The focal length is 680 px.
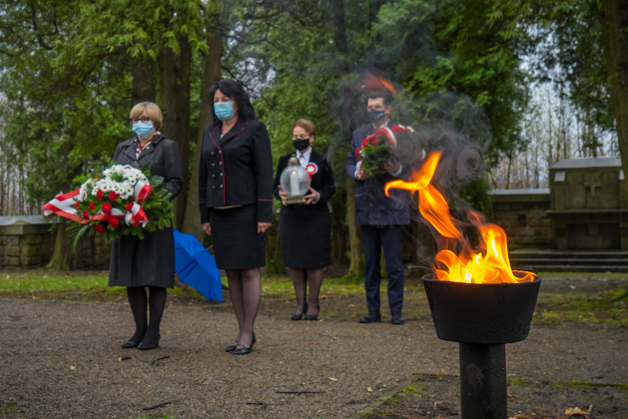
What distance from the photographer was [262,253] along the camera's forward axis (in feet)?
16.9

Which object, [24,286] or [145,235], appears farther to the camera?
[24,286]

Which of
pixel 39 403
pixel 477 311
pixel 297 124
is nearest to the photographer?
pixel 477 311

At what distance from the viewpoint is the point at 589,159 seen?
16359 millimetres

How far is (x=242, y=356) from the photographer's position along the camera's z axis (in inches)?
203

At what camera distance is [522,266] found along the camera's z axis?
13704 mm

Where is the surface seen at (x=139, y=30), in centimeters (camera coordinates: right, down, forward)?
(-215, -221, 838)

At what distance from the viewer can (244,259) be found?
511cm

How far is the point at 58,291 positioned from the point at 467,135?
664 centimetres

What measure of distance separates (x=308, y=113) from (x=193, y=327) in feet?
21.3

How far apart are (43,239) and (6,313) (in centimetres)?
1033

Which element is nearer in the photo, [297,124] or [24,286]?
[297,124]

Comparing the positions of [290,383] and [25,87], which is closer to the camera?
[290,383]

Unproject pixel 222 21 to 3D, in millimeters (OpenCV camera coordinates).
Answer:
(-1329, -2721, 9779)

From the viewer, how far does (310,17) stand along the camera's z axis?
11.5 metres

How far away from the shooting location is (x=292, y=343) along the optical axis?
5.73 meters

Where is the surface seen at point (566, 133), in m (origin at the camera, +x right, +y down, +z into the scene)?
(10.83, -3.25, 28.36)

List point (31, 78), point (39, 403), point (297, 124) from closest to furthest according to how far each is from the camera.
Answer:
point (39, 403), point (297, 124), point (31, 78)

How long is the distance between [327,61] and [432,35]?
1.94 metres

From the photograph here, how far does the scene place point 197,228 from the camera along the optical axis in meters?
9.92

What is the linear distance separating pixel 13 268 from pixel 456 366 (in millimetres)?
13905

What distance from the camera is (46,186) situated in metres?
17.4

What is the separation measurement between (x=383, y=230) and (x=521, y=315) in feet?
14.0
